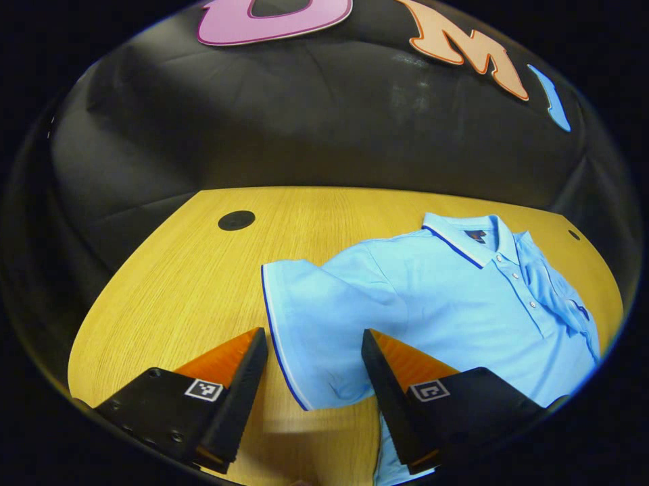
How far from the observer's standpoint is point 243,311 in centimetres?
16.6

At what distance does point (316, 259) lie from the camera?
0.23 metres

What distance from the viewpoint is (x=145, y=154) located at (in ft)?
0.95

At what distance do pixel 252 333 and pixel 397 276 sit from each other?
0.15m

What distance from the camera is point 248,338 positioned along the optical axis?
122 mm

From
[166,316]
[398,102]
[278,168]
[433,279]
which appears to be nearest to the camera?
[166,316]

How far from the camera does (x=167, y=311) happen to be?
151 millimetres

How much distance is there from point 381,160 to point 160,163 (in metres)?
0.43

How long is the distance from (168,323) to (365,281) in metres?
0.19

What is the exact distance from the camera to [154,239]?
0.795ft

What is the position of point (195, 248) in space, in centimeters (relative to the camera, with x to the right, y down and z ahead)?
(-15.6, 0.6, 22.9)

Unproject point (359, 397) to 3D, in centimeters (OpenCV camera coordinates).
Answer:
(2.4, 11.5, 10.6)

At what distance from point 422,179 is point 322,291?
333mm

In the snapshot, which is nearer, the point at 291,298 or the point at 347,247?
the point at 291,298

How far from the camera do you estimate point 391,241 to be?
0.26 metres

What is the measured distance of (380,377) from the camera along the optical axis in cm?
9.1

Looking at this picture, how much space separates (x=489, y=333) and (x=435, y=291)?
78 millimetres

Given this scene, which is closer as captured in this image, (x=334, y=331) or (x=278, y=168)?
(x=334, y=331)

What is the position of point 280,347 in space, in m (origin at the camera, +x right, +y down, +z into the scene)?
(-0.030, 0.082, 0.131)

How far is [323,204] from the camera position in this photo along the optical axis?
1.079ft

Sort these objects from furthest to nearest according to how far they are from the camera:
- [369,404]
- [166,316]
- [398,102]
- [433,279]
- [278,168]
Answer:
[278,168], [398,102], [433,279], [166,316], [369,404]

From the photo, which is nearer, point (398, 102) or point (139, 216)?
point (398, 102)

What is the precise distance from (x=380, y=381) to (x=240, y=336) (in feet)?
0.31
